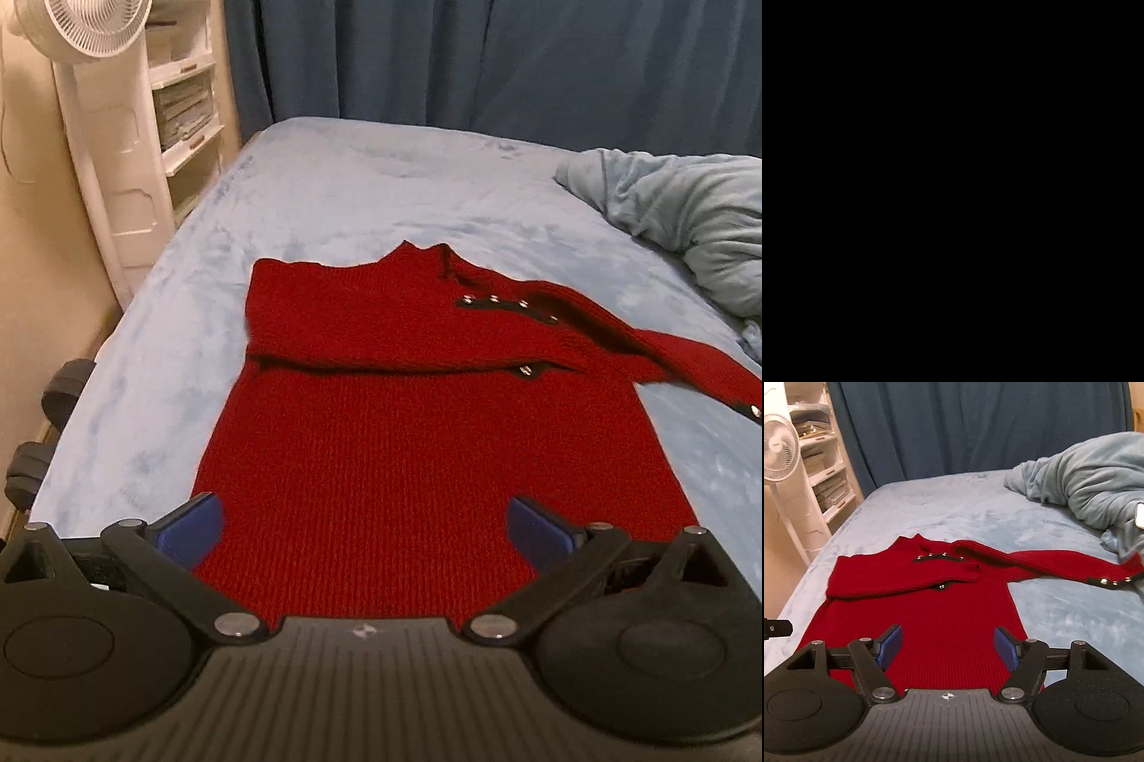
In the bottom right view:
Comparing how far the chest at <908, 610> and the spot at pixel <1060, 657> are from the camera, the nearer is the spot at pixel <1060, 657>.
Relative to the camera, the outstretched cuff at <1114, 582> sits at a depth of 416 mm.
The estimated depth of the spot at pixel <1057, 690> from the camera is 54 mm.
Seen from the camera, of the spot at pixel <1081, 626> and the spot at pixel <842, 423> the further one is the spot at pixel <842, 423>.
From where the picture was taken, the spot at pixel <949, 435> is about 1208 mm away.
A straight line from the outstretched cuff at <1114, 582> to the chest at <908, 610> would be 485 mm long.
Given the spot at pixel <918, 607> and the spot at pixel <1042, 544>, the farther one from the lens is the spot at pixel <1042, 544>.
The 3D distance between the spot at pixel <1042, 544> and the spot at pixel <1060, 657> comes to 579 mm.
